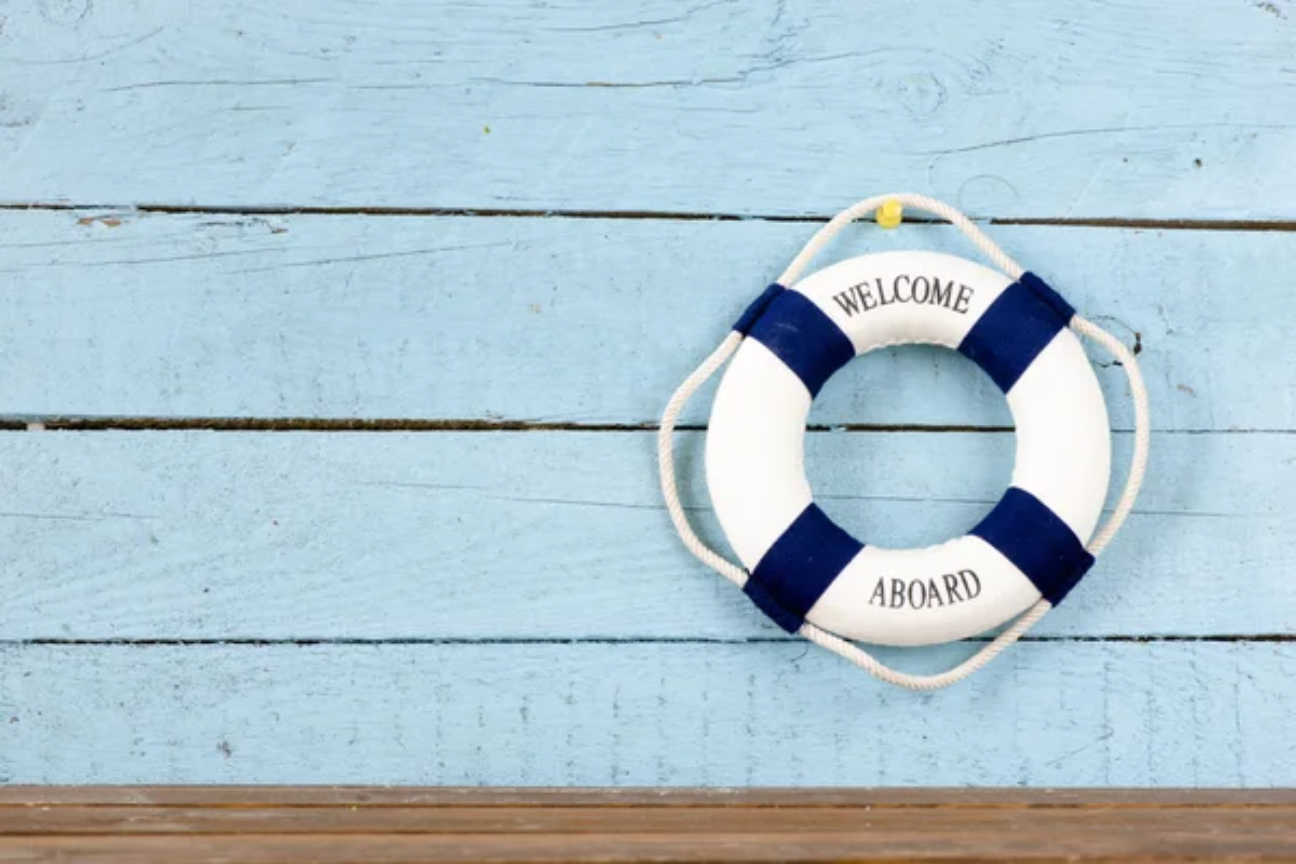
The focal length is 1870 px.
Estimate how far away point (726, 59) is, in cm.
79.6
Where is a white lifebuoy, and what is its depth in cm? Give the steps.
Location: (908, 577)
Edge pixels: (670, 517), (1141, 379)
Span in pixels = √((1141 − 670)² + (517 − 379)²) = 491 px
Real span ≈ 20.0 cm
Distance from the camera = focal length × real span / span in pixels = 1870 × 20.0 / 491 = 76.2 cm
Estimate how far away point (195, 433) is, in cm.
78.7
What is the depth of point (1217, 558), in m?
0.798
